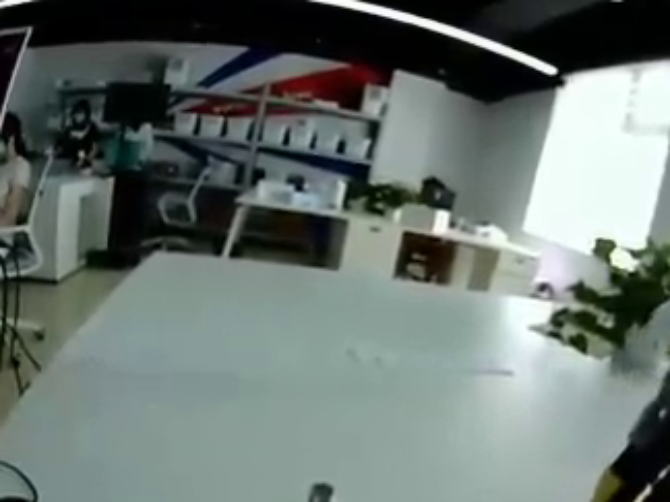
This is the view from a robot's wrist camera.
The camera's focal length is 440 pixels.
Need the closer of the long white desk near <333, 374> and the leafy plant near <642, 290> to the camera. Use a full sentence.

Measured from the camera, the closer of the long white desk near <333, 374> and the leafy plant near <642, 290> is the long white desk.

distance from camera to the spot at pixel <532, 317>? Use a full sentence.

The spot at pixel <532, 317> sits 114 centimetres from the camera.

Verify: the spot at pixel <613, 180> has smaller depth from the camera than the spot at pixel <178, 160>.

Yep.

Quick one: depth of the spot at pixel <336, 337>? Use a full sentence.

The spot at pixel <336, 337> has a depth from the camera of 75 centimetres.

